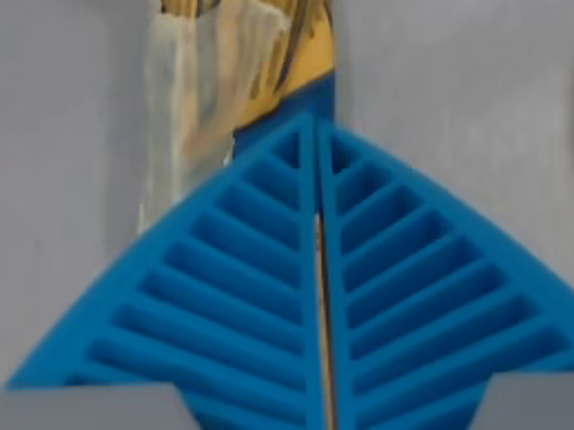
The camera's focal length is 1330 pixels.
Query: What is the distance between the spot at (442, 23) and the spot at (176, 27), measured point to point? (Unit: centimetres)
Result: ~5.6cm
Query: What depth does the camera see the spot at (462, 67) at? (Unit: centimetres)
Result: ~23.8cm
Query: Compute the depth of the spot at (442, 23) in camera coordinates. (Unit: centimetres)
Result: ~23.4cm
